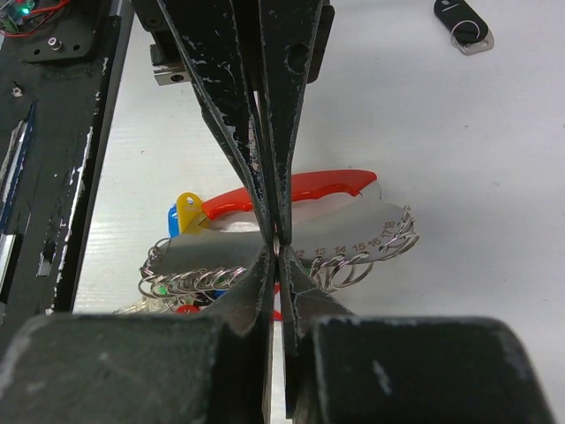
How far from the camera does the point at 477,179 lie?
215 mm

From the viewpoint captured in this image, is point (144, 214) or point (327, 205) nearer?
point (327, 205)

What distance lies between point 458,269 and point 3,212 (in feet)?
1.086

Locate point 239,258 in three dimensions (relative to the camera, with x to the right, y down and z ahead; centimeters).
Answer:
(-2.1, 2.2, 17.1)

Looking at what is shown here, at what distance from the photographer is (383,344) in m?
0.032

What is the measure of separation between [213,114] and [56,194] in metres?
0.215

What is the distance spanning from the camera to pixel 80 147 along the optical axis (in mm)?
275

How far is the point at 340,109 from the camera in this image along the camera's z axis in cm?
24.7

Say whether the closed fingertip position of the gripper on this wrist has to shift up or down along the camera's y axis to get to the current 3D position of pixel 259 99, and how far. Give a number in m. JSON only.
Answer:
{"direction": "up", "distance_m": 0.057}

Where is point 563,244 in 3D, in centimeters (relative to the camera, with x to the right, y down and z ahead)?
(16.2, 1.8, 19.6)

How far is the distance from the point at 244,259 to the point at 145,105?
18.0 centimetres

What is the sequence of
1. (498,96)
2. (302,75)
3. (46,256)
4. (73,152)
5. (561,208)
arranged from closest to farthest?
(302,75)
(561,208)
(498,96)
(46,256)
(73,152)

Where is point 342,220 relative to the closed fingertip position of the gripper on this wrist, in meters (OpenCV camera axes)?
(0.031, -0.013, 0.015)

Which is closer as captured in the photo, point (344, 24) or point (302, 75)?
point (302, 75)

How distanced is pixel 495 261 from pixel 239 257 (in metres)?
0.148

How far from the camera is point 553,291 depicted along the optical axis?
190 mm

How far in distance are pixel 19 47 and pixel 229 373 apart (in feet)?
1.304

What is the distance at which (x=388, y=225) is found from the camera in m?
0.153

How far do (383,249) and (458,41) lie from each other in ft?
0.614

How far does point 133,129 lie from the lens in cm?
27.3

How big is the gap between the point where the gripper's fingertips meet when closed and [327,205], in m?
0.086

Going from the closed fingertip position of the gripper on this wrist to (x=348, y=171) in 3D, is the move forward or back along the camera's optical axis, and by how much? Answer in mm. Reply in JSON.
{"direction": "forward", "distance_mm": 74}

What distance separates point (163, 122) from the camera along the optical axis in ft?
0.887

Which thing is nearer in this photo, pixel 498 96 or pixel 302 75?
pixel 302 75

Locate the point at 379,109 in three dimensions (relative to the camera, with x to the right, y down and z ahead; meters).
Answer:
(0.068, -0.072, 0.241)

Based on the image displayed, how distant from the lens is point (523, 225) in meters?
0.202

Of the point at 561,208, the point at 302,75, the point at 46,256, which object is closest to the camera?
the point at 302,75
